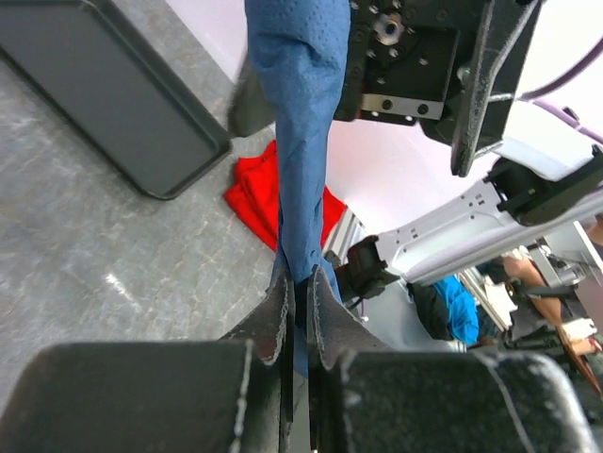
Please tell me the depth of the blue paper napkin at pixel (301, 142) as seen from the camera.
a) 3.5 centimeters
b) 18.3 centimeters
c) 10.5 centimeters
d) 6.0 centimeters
c) 10.5 centimeters
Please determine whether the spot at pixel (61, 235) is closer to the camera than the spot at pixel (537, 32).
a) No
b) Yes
b) Yes
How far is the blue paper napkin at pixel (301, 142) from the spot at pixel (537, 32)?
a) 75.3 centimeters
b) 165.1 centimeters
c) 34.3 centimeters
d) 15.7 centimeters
a) 75.3 centimeters
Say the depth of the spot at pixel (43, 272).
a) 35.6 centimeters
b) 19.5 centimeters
a) 35.6 centimeters
